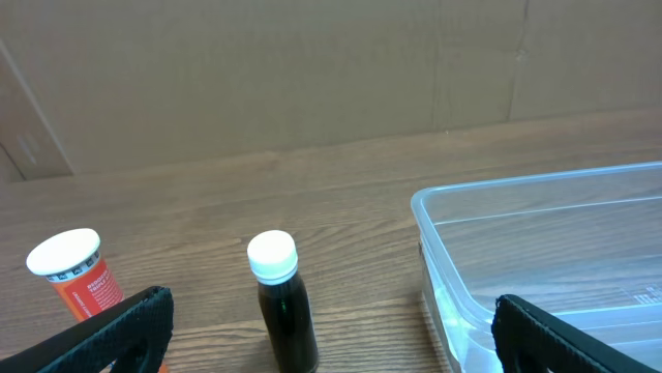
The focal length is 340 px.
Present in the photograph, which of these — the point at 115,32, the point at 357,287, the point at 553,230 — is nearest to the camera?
the point at 357,287

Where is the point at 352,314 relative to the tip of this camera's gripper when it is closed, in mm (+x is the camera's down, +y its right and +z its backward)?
(77, 18, -198)

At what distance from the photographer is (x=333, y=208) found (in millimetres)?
440

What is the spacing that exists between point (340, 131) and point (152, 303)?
54.9cm

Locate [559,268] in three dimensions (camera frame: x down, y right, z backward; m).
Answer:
(0.077, 0.213, -0.313)

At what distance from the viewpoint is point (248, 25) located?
51.5 cm

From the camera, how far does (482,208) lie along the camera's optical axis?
0.276 metres

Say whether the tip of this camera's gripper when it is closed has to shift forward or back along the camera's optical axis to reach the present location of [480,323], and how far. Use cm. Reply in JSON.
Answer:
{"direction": "forward", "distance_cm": 7.2}

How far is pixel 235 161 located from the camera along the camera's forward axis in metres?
0.599

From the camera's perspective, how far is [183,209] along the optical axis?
475mm

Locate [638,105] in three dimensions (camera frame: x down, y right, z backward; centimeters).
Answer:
(-15.6, 58.5, -63.6)

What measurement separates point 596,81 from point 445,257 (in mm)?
618

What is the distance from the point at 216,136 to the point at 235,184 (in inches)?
5.16

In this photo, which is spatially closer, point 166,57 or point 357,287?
point 357,287

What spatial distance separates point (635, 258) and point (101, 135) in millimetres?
757

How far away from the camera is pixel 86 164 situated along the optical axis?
60.9cm

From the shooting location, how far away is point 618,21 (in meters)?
0.555

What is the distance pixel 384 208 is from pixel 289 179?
0.166m

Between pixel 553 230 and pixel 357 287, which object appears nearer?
pixel 357 287

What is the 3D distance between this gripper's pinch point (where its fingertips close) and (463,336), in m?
0.132

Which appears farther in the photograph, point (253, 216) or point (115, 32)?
point (115, 32)

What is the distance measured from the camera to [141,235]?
429 millimetres

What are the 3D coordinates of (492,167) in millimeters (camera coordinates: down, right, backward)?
(-29, 236, -491)

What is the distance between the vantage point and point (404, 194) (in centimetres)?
45.3

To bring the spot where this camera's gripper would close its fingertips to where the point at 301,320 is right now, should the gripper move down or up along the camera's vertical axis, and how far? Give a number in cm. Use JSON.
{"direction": "down", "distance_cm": 5.4}

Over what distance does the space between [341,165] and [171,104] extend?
1.008ft

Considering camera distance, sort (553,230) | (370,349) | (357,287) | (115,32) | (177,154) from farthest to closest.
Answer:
1. (177,154)
2. (115,32)
3. (553,230)
4. (357,287)
5. (370,349)
